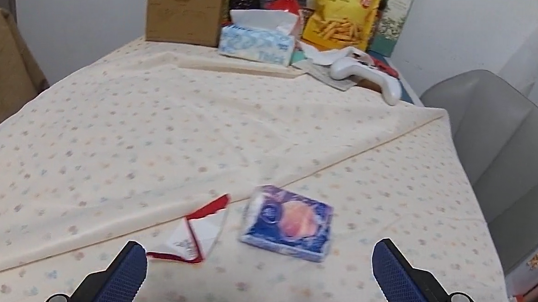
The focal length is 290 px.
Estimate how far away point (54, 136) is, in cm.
27.7
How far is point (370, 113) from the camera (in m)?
0.42
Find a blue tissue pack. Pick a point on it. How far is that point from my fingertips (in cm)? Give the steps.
Where the fingertips would meet: pixel (257, 238), depth ≈ 13.1 cm
Blue tissue pack: pixel (287, 223), depth ≈ 23.3 cm
Ahead = object depth - fingertip depth = 23.3 - 13.1 = 10.2 cm
Right of the fingertips ≈ 2.5 cm
Down from the fingertips ≈ 1.5 cm
Total distance = √(ahead² + right² + down²) = √(10.2² + 2.5² + 1.5²) = 10.6 cm
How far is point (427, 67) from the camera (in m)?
0.90
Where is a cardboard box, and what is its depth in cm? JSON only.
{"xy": [179, 16], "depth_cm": 51.3}
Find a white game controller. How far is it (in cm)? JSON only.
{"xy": [346, 67], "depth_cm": 53.1}
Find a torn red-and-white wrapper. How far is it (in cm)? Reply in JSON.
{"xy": [189, 244], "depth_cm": 21.9}
